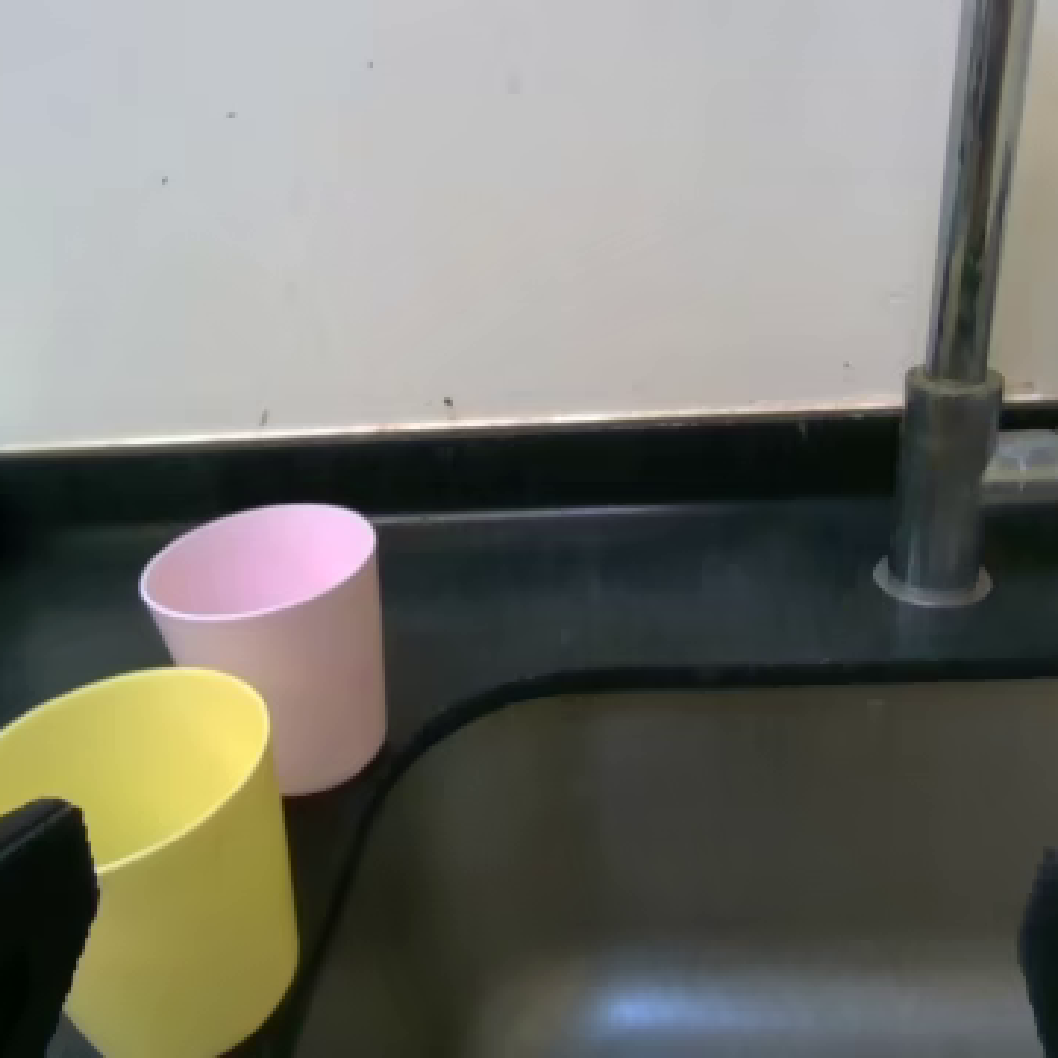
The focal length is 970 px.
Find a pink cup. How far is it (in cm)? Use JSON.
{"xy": [277, 574], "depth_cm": 34.7}
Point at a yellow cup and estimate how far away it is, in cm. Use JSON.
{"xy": [139, 747], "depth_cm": 26.9}
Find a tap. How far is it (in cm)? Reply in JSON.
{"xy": [977, 468], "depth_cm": 38.3}
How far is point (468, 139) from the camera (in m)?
0.442
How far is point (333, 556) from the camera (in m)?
0.343
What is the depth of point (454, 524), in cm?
50.5
